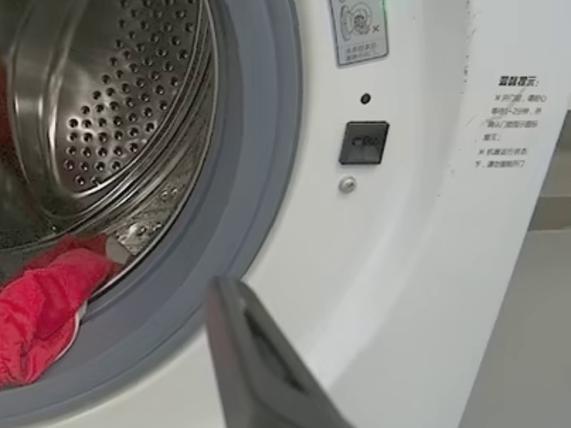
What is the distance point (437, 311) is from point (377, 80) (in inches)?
5.00

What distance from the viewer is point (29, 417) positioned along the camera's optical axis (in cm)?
34.1

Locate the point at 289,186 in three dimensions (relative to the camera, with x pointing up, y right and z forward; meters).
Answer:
(0.013, 0.001, 0.344)

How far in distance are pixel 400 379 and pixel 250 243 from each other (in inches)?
4.69

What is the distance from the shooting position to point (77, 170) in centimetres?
64.0

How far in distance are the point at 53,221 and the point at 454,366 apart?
38.7 cm

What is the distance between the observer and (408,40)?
329mm

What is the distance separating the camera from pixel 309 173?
0.342 m

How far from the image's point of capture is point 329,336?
386 millimetres

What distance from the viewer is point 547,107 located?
35.3cm

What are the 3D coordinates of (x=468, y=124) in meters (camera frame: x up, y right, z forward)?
(0.040, 0.078, 0.339)

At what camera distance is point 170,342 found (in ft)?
1.160

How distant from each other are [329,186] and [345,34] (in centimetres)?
7.4

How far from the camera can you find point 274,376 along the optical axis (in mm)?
86

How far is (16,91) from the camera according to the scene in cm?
57.5

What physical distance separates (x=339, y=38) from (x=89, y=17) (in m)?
0.334

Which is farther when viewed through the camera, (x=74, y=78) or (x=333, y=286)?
(x=74, y=78)

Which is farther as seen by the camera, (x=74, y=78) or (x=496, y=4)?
(x=74, y=78)

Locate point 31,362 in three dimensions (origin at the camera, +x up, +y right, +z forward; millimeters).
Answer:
(-80, -130, 347)

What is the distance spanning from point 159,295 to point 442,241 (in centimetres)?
14.0
